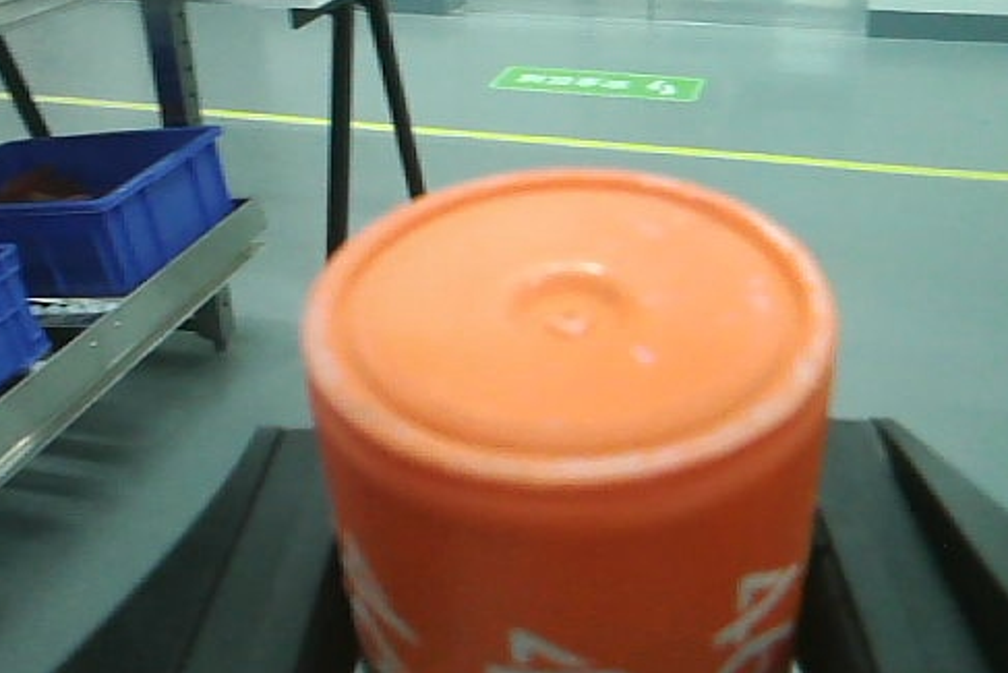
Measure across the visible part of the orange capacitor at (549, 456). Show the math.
Actual span ≈ 4.0 cm
Edges: (323, 456), (822, 456)
Span in the image = 822 - 323 = 499 px
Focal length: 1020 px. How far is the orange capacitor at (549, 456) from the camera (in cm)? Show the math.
Depth = focal length * actual span / span in the image = 1020 * 4.0 / 499 = 8.2 cm
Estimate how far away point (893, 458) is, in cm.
10.1
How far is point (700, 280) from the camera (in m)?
0.089
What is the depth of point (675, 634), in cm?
8.0
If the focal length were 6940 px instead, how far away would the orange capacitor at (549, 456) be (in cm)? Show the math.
Depth = focal length * actual span / span in the image = 6940 * 4.0 / 499 = 55.6 cm
